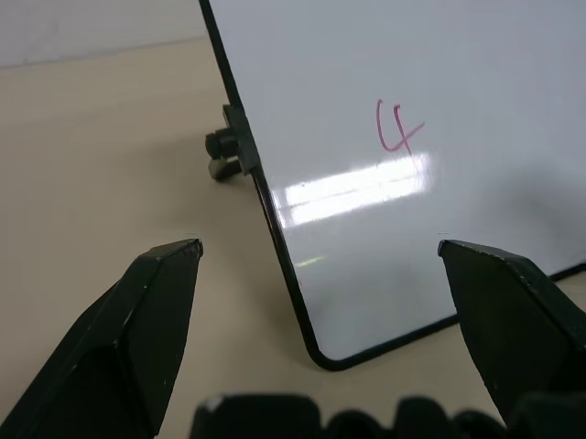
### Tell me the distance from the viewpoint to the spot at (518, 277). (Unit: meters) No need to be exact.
0.07 meters

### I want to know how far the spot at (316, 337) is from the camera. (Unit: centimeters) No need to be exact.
16 centimeters

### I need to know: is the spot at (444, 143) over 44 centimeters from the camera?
no

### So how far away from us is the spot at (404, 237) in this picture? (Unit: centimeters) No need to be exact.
18 centimeters

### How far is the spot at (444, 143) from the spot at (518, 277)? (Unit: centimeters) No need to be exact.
13 centimeters

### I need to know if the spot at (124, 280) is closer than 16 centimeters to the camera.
yes

